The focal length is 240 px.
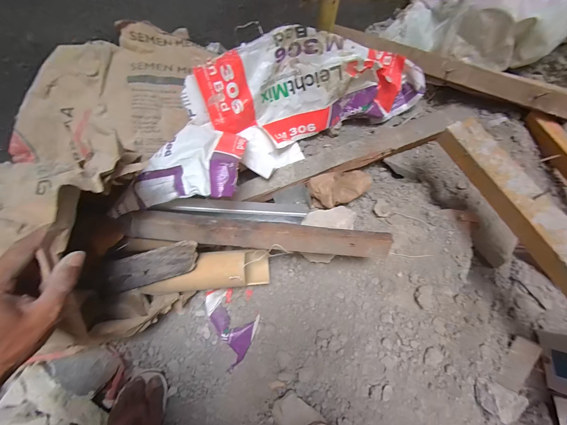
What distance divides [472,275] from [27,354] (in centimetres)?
70.9

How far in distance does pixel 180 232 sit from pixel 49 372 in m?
0.35

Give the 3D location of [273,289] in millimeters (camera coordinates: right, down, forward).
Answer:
(-21, 160, 500)

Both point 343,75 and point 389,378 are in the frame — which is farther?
point 343,75

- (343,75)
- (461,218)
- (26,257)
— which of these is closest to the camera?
(26,257)

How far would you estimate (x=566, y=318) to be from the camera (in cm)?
48.1

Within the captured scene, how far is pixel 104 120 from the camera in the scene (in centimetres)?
48.5

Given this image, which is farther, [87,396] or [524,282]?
[524,282]

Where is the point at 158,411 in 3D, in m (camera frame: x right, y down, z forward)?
(-0.231, 0.368, 0.444)

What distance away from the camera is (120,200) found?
0.41 meters

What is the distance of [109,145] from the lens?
321 mm

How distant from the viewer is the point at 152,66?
50.6 centimetres

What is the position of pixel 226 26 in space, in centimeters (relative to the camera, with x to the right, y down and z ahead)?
(-13.8, -45.3, 58.5)

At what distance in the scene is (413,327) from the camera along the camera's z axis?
45.4cm

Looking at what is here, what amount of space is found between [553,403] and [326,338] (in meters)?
0.42

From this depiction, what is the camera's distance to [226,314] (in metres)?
0.48

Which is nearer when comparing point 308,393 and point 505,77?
point 308,393

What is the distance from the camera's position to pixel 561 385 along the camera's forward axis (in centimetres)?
42.4

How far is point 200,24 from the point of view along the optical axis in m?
0.55

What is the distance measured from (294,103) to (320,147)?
12.7 cm

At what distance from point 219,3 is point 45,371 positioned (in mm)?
815

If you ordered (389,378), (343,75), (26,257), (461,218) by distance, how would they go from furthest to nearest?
(343,75) → (461,218) → (389,378) → (26,257)

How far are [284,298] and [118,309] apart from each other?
285mm
